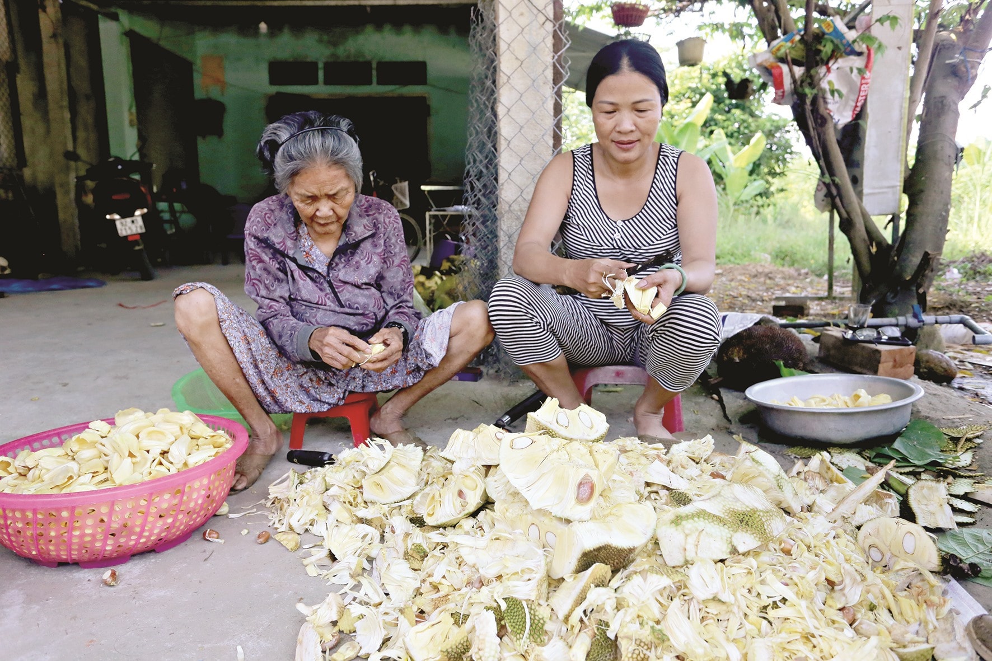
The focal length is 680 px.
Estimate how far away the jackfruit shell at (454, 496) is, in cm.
169.7
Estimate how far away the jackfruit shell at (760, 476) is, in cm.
172.9
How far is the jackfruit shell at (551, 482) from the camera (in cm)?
150.3
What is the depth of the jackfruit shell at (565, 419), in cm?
174.3
